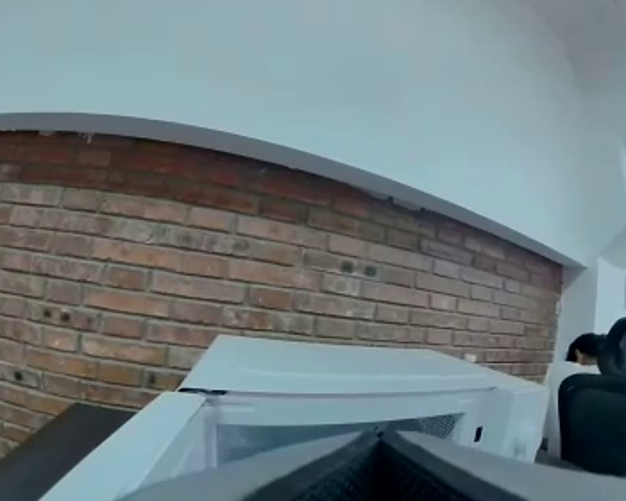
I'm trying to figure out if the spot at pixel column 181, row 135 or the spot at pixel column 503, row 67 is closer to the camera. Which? The spot at pixel column 181, row 135 sits closer.
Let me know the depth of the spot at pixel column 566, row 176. It's 35.1 inches away.
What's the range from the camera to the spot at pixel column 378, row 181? Its depth is about 27.8 inches.
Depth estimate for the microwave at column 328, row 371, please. 11.2 inches, roughly.
